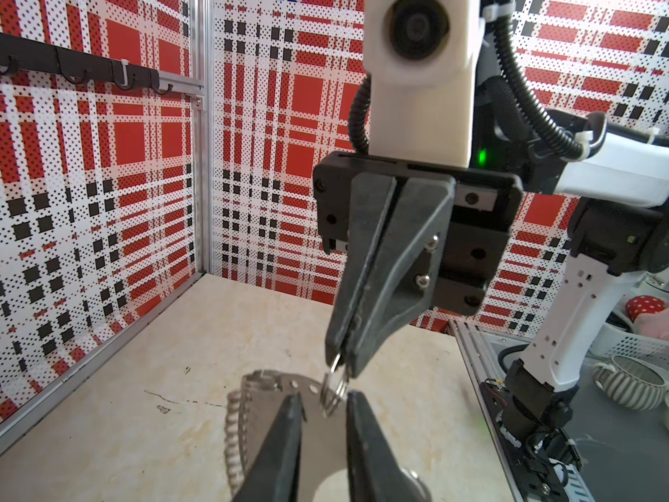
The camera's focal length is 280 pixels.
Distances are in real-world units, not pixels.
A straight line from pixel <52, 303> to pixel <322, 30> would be 70.1cm long.
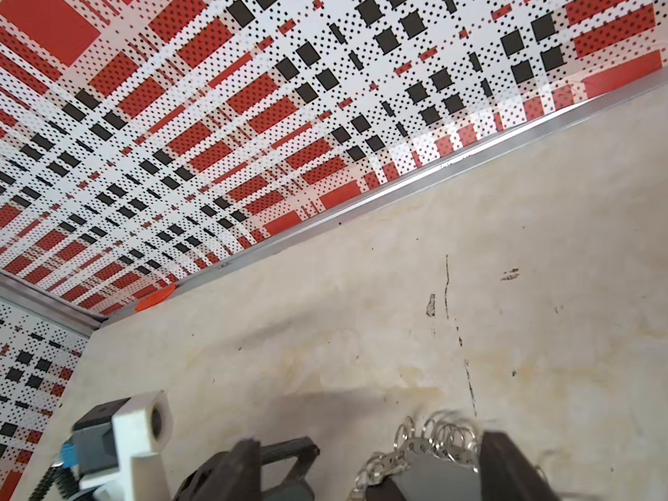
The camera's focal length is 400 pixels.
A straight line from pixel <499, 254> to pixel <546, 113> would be 18.4cm long.
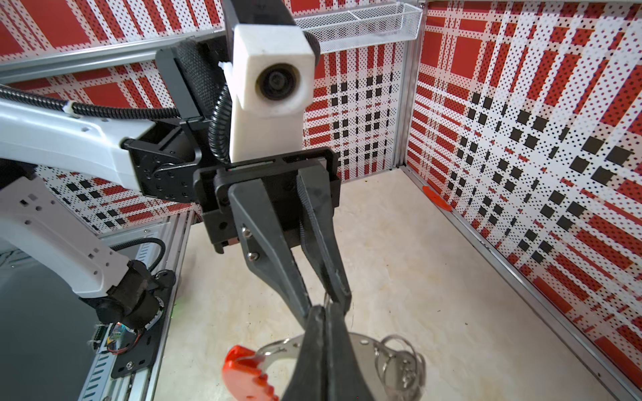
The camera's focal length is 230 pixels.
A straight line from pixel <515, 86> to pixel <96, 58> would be 82.3cm long.
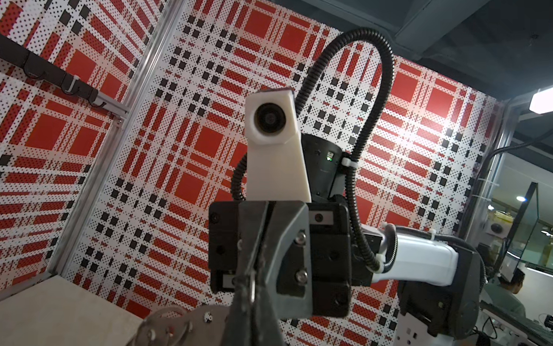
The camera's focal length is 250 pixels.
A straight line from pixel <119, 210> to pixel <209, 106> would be 39.4cm long.
